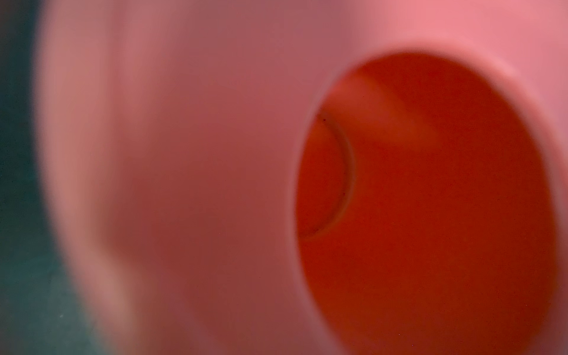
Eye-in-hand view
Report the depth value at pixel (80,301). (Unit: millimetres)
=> 114
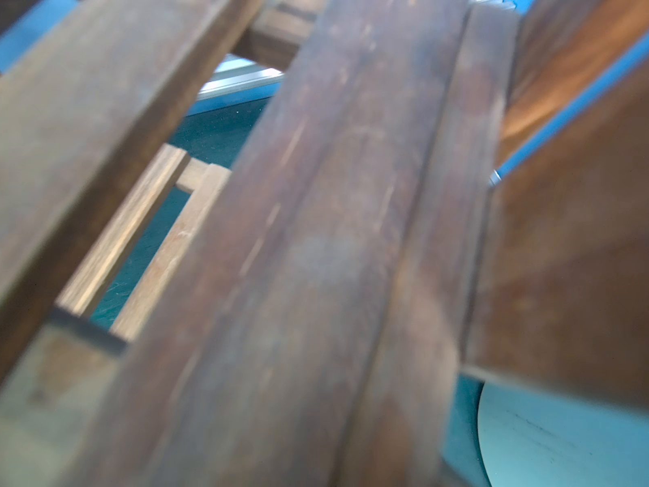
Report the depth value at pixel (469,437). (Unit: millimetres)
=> 274
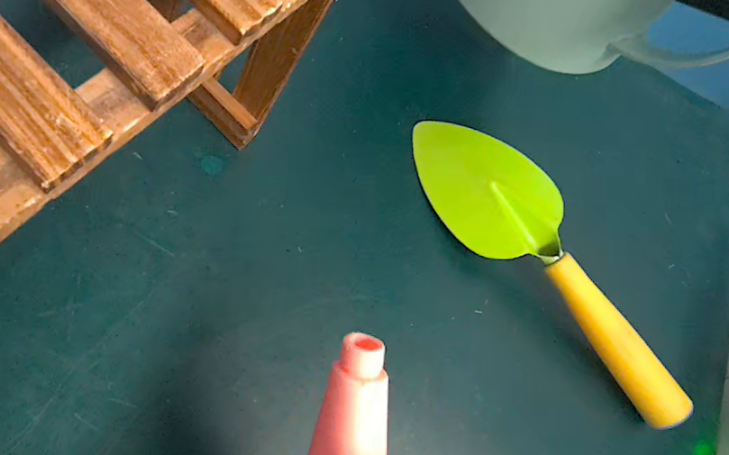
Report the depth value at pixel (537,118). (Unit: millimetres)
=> 477
